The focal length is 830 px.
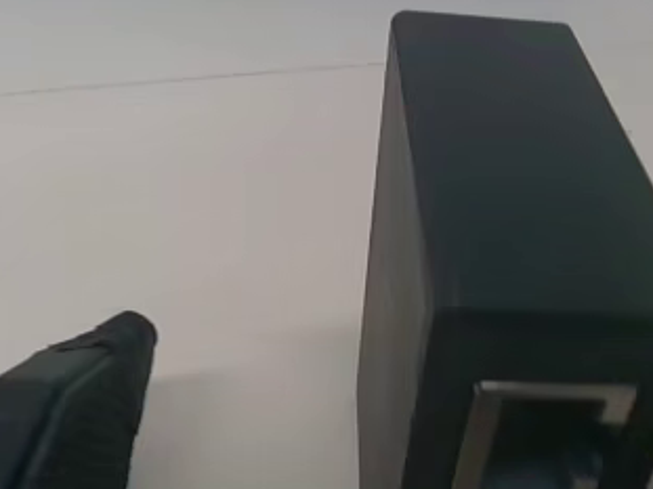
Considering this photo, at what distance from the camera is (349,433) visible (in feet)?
0.359

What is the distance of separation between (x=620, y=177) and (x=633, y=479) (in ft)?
0.088

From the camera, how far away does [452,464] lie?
0.220 feet

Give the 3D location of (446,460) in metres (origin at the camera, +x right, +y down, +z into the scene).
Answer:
(0.010, 0.018, 0.067)

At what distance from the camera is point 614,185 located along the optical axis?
7.4 cm

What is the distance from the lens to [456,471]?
6.7 centimetres

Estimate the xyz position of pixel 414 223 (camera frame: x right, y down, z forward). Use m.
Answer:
(0.007, -0.002, 0.071)

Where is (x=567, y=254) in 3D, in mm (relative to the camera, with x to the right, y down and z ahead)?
(19, 1, 66)

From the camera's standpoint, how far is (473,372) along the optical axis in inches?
2.47

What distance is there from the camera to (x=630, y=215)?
0.231 ft

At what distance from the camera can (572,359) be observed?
6.2 centimetres

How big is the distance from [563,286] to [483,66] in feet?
0.128

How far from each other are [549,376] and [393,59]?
0.048 meters

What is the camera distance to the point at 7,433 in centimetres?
6.7

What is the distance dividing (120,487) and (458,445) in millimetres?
41

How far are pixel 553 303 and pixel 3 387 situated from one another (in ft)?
0.157

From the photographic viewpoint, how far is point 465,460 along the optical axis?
67 millimetres
